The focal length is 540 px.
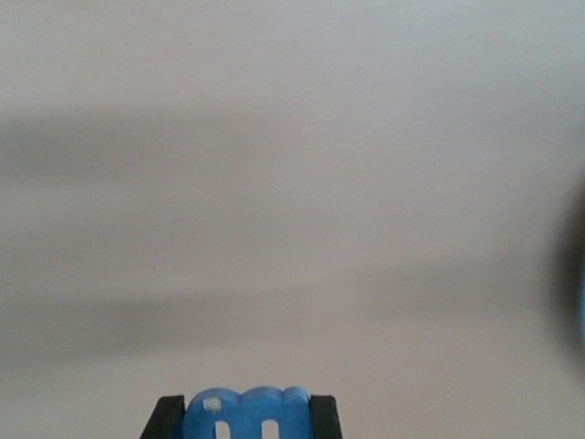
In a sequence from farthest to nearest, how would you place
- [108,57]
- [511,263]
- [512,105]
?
[511,263], [512,105], [108,57]

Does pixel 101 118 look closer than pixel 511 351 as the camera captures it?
Yes

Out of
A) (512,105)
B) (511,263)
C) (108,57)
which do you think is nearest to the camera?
(108,57)

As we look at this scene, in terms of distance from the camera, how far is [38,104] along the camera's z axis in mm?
238

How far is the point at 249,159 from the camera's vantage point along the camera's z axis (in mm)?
255

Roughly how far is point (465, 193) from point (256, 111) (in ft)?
0.37

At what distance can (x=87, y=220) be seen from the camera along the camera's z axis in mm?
255

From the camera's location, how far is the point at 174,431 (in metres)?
0.14

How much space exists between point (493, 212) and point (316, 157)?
9.6cm

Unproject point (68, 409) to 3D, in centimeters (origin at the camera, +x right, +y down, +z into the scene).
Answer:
(-12.0, 10.2, 28.1)

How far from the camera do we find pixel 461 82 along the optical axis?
255mm

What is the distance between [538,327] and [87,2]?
0.914 ft

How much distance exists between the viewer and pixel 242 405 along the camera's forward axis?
145mm

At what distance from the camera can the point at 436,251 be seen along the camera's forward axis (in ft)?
0.91

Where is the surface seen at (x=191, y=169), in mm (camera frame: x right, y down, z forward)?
(-48, -24, 253)

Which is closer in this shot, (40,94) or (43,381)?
(40,94)

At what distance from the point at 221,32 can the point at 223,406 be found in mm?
163

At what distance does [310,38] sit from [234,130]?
54 mm

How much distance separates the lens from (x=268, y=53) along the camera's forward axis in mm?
242

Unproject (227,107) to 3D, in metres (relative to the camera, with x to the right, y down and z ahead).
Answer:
(-0.030, -0.052, 0.247)

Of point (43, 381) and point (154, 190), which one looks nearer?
point (154, 190)

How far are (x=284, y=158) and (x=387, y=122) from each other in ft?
0.17

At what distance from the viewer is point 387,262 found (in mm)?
276
